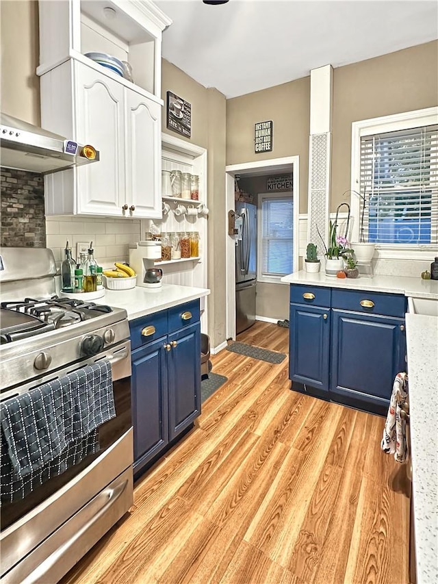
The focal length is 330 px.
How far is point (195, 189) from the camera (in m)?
3.393
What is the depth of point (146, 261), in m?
2.418
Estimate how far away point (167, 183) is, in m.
3.053
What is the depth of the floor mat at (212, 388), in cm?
298.0
